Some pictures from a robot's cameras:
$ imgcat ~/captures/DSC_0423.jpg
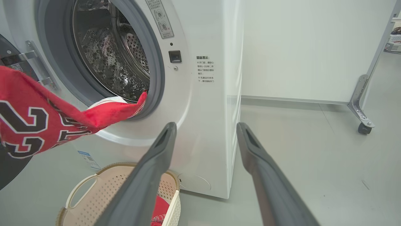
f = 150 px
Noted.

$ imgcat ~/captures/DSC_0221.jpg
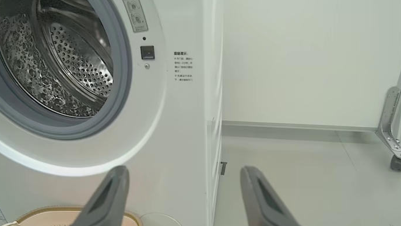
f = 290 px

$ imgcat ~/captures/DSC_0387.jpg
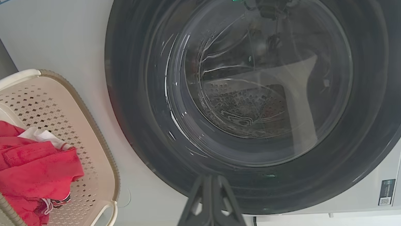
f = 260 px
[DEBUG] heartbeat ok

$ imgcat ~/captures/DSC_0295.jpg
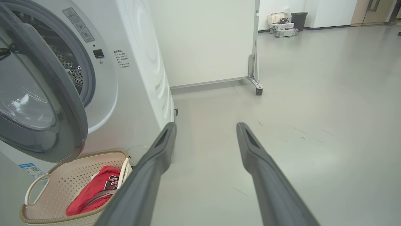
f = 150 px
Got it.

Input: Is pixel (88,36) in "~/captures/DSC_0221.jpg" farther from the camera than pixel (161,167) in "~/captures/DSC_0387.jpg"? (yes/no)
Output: yes
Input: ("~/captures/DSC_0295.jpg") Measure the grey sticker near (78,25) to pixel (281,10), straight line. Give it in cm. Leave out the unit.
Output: 297.5
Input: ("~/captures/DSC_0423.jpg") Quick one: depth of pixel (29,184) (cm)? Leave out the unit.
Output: 57.8
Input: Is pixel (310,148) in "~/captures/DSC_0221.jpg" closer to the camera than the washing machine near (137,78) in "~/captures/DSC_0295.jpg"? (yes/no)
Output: no
